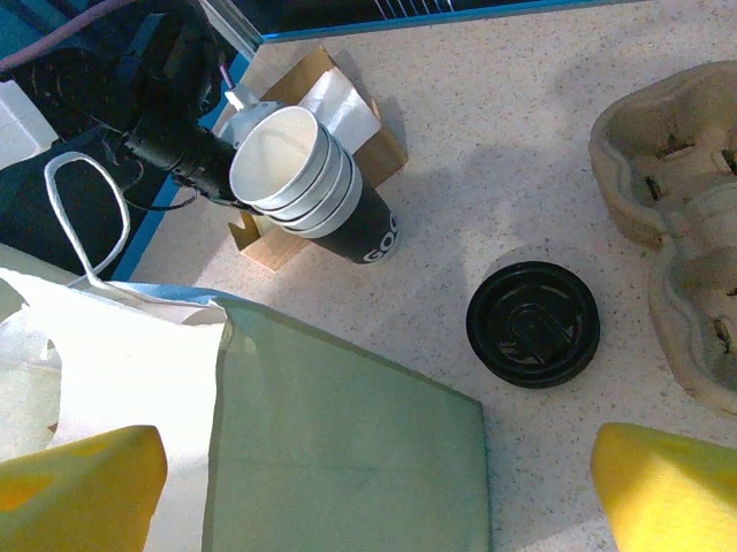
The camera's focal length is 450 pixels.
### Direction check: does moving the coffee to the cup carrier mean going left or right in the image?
right

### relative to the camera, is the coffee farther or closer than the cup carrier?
farther

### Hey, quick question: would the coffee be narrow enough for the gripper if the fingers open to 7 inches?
yes

